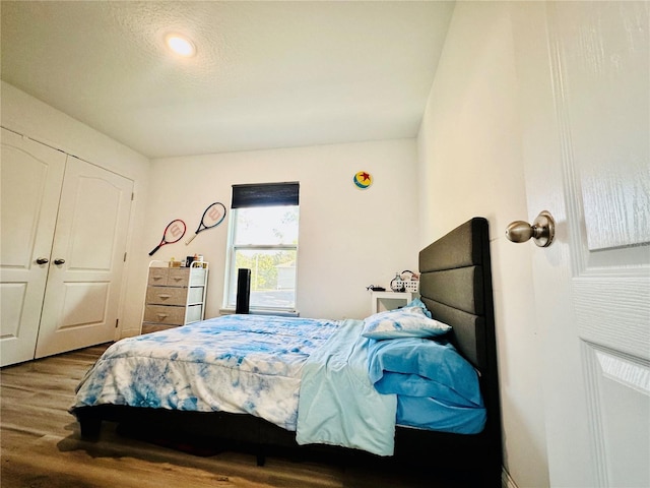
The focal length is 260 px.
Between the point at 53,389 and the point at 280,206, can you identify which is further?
the point at 280,206

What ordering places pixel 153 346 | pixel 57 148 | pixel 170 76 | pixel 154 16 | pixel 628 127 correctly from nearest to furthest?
pixel 628 127
pixel 153 346
pixel 154 16
pixel 170 76
pixel 57 148

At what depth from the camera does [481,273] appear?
1.13 m

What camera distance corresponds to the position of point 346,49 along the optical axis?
78.0 inches

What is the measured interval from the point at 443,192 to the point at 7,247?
3915 millimetres

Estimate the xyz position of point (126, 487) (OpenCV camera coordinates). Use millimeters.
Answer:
(-852, 1043, 1109)

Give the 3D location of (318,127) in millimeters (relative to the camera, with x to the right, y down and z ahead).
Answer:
(-77, -1359, 3023)

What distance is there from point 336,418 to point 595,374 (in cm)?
98

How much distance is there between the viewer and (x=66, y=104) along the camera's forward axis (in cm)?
270

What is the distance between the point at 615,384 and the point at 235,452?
1.60 metres

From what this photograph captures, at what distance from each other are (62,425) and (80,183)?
2.64 m

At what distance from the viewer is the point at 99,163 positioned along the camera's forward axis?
320 cm

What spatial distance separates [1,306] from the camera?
2369 mm

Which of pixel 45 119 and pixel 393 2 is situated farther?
pixel 45 119

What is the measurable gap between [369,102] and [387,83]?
27 cm

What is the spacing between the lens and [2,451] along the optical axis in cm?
130

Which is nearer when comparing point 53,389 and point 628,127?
point 628,127

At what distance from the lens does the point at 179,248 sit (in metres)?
3.63

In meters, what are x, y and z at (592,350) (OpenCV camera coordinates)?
(0.41, 0.16, 0.40)

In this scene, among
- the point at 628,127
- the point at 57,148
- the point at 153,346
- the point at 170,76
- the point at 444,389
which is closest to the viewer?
the point at 628,127

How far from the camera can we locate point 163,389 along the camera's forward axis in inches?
51.5

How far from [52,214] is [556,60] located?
4032mm

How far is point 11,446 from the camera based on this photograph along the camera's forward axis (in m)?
1.34
